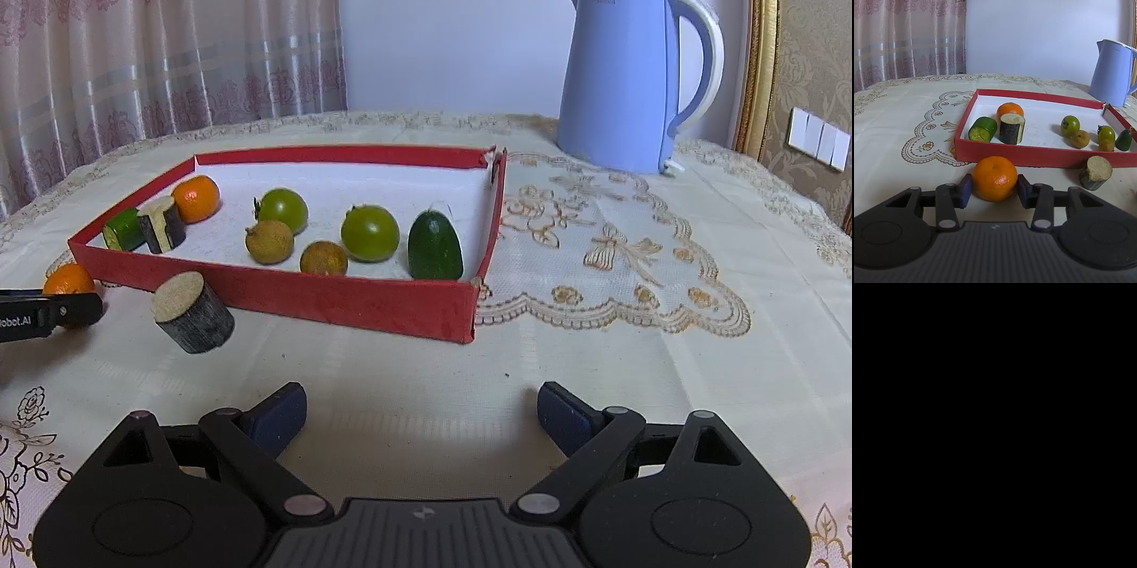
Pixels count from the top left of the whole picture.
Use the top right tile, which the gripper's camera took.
A gripper closing on the orange @ (995, 178) needs an opening of about 39 mm.
Between the red tray @ (1043, 156) and the orange @ (995, 178), the one lying at greater depth is the red tray.
The dark green fruit @ (1124, 140) sits 222 mm from the camera.
